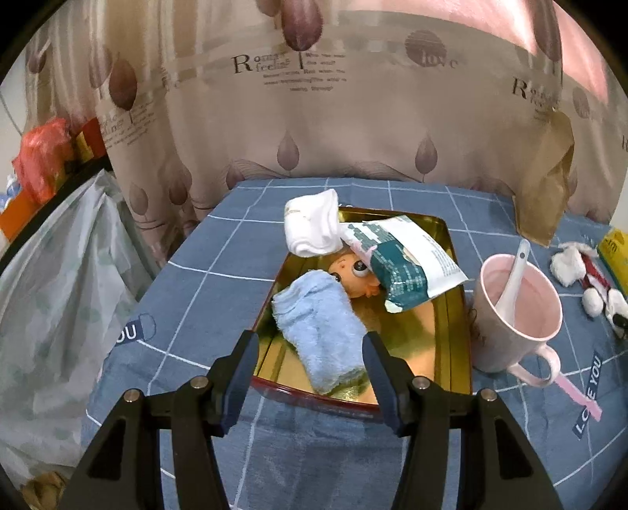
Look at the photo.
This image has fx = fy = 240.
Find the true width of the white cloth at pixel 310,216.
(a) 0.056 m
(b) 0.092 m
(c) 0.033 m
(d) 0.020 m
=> (a)
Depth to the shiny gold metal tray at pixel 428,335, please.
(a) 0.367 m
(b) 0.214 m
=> (b)
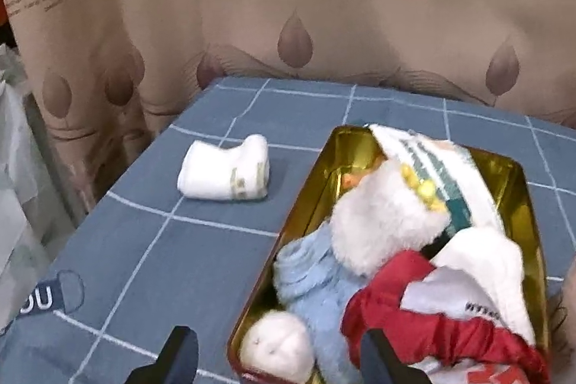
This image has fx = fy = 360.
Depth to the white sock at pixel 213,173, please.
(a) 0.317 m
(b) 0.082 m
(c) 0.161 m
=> (a)
